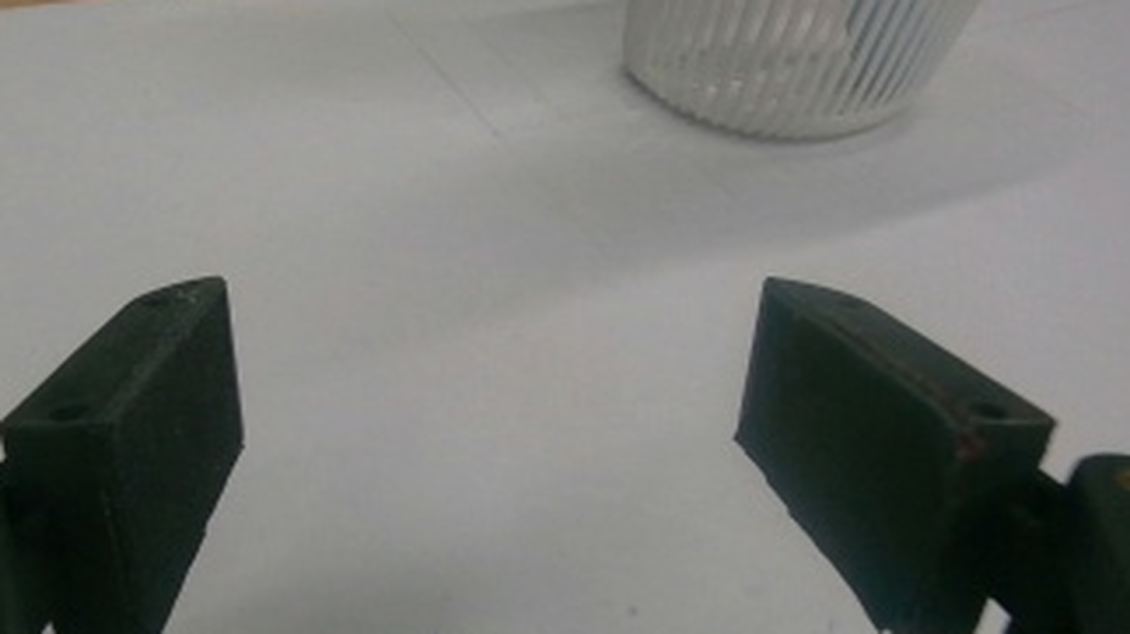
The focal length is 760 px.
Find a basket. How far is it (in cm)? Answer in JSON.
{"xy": [809, 40], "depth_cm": 25.2}
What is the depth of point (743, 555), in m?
0.169
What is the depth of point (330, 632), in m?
0.151
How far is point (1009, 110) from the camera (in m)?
0.318
